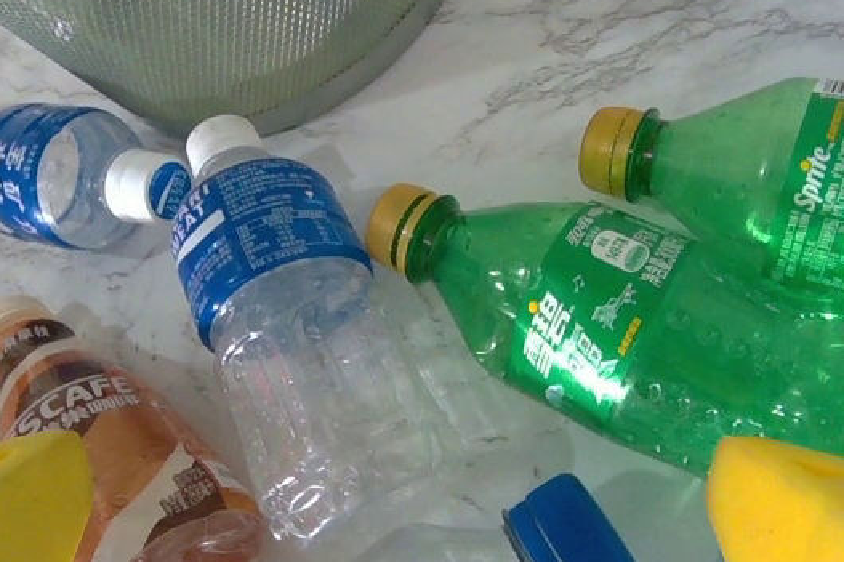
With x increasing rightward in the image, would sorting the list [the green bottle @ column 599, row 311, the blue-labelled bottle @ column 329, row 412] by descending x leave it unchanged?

Yes.

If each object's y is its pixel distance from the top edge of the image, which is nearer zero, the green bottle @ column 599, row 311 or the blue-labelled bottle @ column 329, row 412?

The green bottle.

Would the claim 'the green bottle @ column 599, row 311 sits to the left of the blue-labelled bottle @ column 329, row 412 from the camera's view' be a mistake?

Yes.

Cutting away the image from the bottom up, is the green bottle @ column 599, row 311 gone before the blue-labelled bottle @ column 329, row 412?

No.

